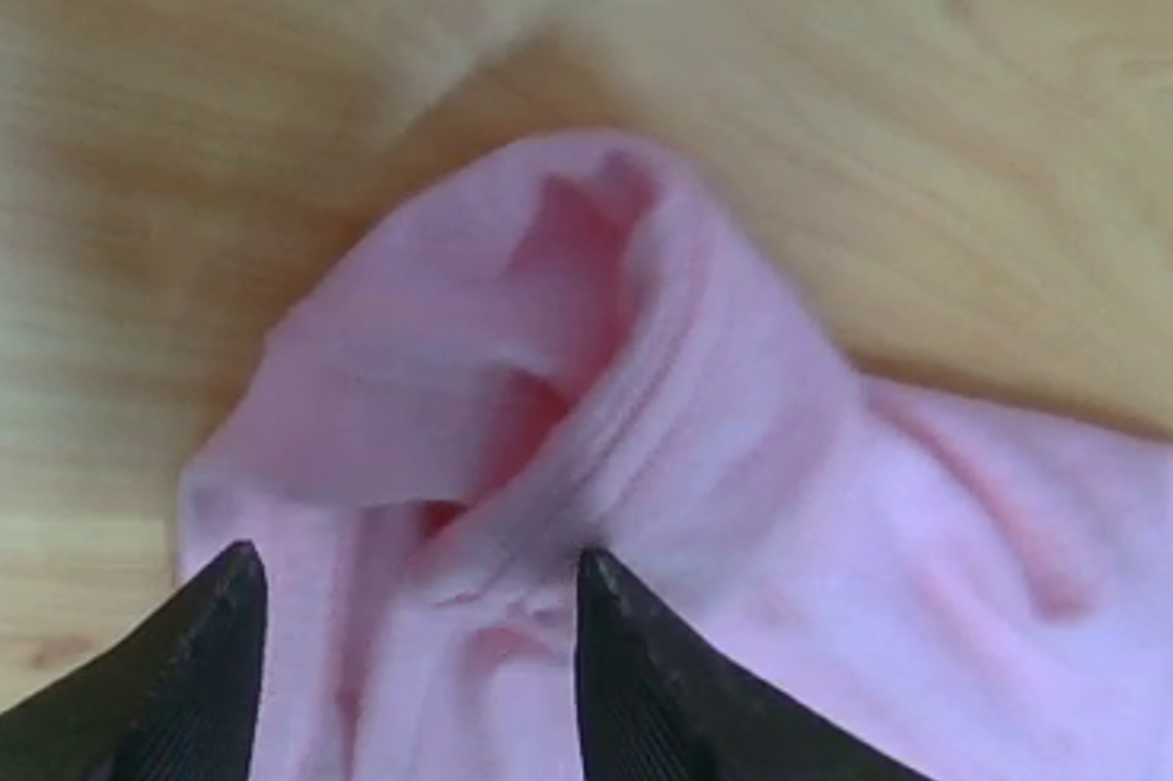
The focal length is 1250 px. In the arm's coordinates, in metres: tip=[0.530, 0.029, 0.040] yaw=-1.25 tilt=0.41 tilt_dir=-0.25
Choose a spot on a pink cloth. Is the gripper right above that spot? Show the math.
Pink cloth: pixel (556, 364)
Going straight down, the gripper lands at: (393, 513)
Offset right in the picture ≈ 0.017 m
Offset up in the picture ≈ 0.024 m
Picture right, in the arm's axes = (cos(yaw), sin(yaw)) = (cos(-1.25), sin(-1.25)) = (0.315, -0.949)
Picture up, in the arm's axes = (-sin(yaw), cos(yaw)) = (0.949, 0.315)
Move = offset right × picture right + offset up × picture up = 0.017 × (0.315, -0.949) + 0.024 × (0.949, 0.315) = (0.028, -0.009) m
Goal = tip + move = (0.530, 0.029) + (0.028, -0.009) = (0.558, 0.020) m
Length of the move = √(0.028² + (-0.009)²) = 0.029 m
Lined up (within 0.02 m)? 0.029 ≥ 0.02, so no
